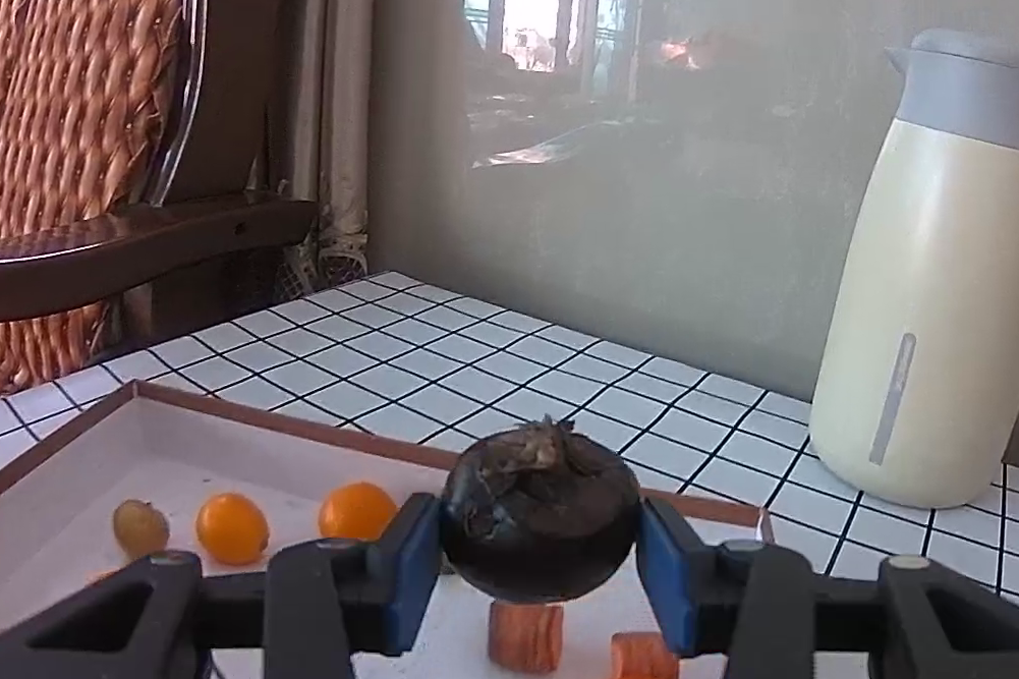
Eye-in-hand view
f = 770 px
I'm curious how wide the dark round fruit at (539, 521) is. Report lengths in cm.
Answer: 3.6 centimeters
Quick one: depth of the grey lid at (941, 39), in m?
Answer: 0.359 meters
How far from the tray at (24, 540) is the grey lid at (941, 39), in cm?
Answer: 53.8 centimeters
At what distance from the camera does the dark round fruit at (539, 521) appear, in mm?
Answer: 132 millimeters
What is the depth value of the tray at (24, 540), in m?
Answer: 0.290 meters
